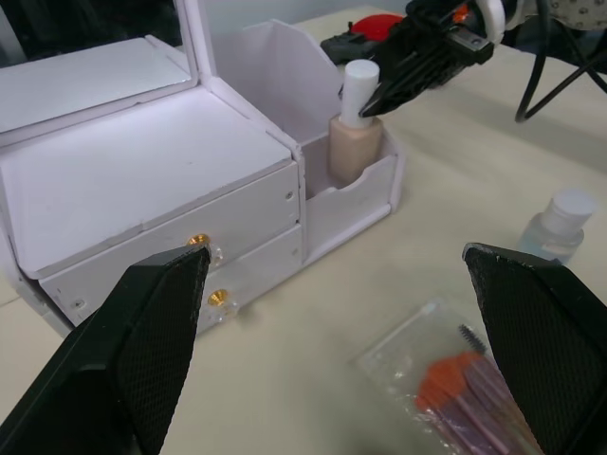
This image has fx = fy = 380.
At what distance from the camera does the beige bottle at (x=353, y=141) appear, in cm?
approx. 30.2 cm
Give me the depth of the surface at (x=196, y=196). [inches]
approx. 8.2 in
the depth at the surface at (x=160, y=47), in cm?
approx. 32.7 cm
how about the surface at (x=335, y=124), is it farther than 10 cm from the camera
yes
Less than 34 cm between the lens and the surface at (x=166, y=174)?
yes
